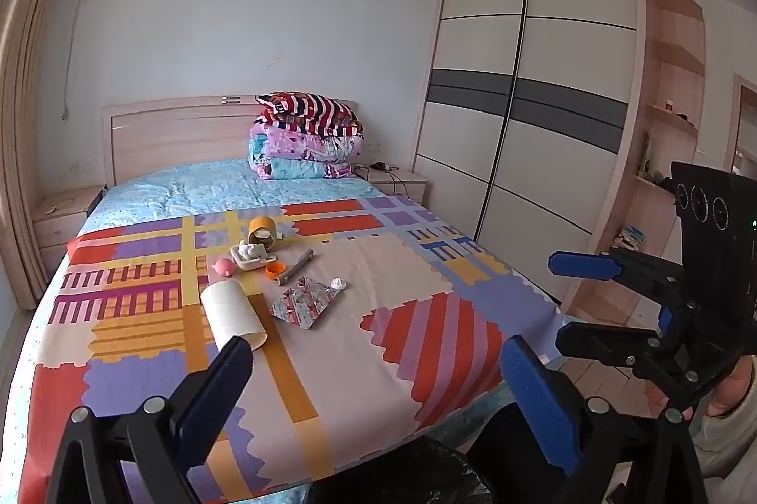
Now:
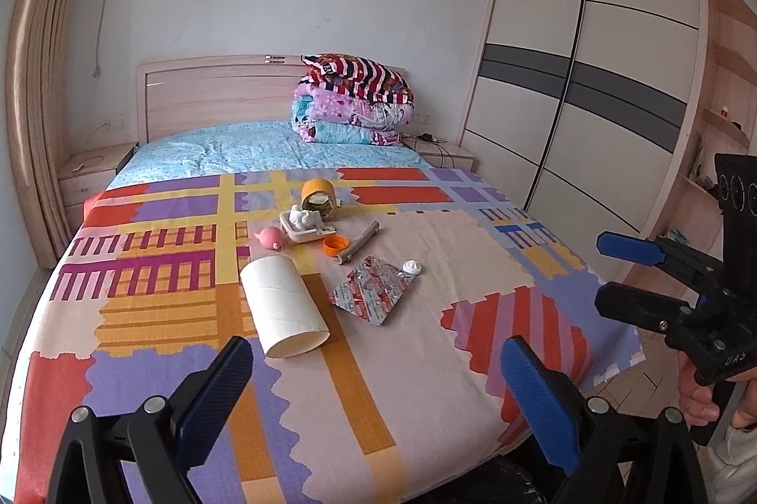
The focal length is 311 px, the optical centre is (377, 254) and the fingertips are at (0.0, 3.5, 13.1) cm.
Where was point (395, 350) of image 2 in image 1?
[321, 347]
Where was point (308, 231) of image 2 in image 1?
[253, 261]
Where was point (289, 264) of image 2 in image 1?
[237, 286]
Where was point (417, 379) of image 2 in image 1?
[337, 368]
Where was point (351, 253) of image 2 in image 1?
[288, 276]
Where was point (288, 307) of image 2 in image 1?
[236, 318]
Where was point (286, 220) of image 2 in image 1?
[235, 252]
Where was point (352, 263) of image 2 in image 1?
[288, 284]
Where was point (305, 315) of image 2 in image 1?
[249, 323]
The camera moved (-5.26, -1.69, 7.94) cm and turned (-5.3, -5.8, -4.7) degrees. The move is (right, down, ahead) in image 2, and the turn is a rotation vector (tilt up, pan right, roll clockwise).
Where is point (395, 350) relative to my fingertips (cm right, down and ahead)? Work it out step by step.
Same point in image 1: (321, 347)
Lens distortion: too large to triangulate
Depth by eye ~ 27.1 cm
Right of the camera ~ 1.6 cm
Down from the camera ~ 8.6 cm
Offset = (right, down, depth) - fingertips = (1.6, 8.6, 27.1) - (0.0, 3.5, 13.1) = (1.6, 5.1, 14.0) cm
Is that point where the fingertips would close? no
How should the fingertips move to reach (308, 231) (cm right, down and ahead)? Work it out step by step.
Same point in image 1: (253, 261)
Lens distortion: too large to triangulate
Depth by eye ~ 35.2 cm
Right of the camera ~ -8.0 cm
Down from the camera ~ -2.6 cm
Offset = (right, down, depth) - fingertips = (-8.0, -2.6, 35.2) - (0.0, 3.5, 13.1) = (-8.0, -6.1, 22.1) cm
Is that point where the fingertips would close? no
